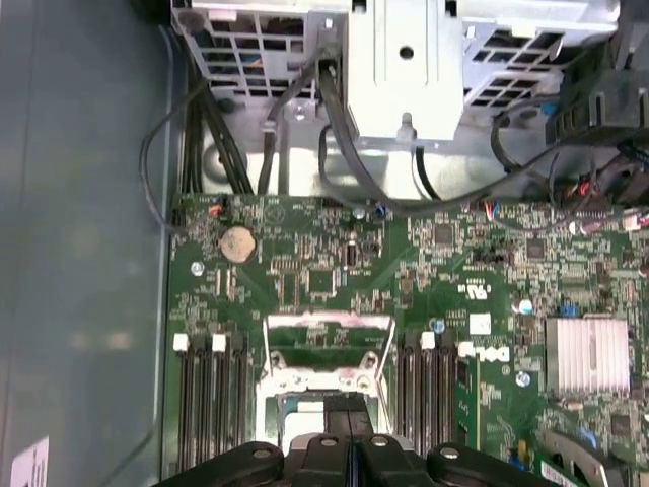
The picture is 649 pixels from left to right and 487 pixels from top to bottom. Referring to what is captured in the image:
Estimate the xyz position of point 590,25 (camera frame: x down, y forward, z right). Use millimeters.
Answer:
(-97, 175, 118)

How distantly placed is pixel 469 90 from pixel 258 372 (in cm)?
20.6

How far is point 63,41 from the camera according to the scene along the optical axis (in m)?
0.136

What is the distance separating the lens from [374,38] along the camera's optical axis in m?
0.165

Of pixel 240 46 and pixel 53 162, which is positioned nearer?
pixel 53 162

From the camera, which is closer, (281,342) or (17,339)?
(17,339)

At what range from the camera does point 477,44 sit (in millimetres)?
187

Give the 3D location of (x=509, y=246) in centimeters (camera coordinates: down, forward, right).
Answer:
(-0.1, 24.5, 11.5)

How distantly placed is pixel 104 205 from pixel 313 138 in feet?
0.445

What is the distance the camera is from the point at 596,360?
23.3 cm

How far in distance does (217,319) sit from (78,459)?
0.325ft

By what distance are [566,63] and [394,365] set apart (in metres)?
0.185

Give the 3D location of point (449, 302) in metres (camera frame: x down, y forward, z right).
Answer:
(0.033, 0.241, 0.076)

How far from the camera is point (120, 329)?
0.180m

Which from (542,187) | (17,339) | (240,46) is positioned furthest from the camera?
(542,187)

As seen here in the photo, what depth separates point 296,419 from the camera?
224 mm

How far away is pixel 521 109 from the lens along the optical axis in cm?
26.1

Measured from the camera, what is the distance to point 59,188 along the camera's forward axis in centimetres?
13.5

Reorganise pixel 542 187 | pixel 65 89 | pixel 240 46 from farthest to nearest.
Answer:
1. pixel 542 187
2. pixel 240 46
3. pixel 65 89

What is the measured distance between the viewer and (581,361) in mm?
233

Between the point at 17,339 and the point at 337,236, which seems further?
the point at 337,236

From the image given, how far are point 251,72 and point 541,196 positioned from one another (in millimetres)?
197

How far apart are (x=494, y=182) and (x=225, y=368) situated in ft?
0.620
